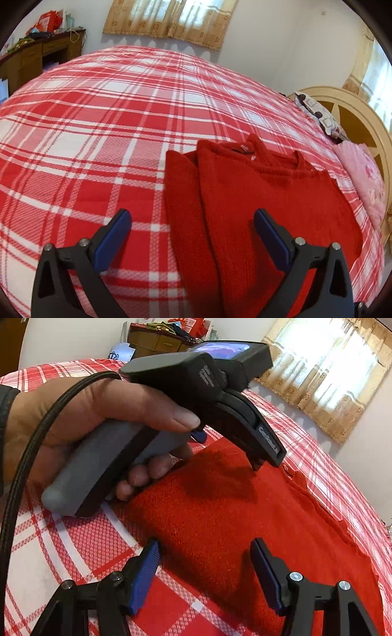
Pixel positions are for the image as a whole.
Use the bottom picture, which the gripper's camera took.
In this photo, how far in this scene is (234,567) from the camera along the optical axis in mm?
103

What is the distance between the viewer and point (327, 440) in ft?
5.075

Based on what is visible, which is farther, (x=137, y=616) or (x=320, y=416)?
(x=320, y=416)

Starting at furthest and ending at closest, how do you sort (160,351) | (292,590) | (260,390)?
(260,390) > (160,351) > (292,590)

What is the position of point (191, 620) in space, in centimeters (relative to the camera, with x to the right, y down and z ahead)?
(-0.4, 8.1, 7.7)

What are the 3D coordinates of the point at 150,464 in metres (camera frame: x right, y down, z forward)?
(-0.031, -0.008, 0.118)

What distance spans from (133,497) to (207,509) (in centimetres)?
5.4

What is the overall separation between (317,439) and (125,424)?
210.8cm

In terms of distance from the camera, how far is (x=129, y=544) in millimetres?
100

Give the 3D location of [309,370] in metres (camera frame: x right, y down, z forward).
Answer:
(1.189, -1.209, 1.383)

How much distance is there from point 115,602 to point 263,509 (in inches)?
5.49

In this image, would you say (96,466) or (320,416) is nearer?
(96,466)

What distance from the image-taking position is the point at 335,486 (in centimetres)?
44.0

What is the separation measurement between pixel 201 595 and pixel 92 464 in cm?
10.0

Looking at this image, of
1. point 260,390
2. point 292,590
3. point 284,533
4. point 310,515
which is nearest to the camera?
point 292,590

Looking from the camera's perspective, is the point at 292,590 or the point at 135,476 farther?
the point at 135,476

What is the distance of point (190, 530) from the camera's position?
110 mm

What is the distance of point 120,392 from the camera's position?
0.072 m

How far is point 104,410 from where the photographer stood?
0.075 meters

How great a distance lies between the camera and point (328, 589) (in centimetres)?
5.3

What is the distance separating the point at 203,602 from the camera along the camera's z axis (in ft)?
0.290

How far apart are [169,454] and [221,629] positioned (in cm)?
12.4

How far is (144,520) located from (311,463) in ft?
1.754
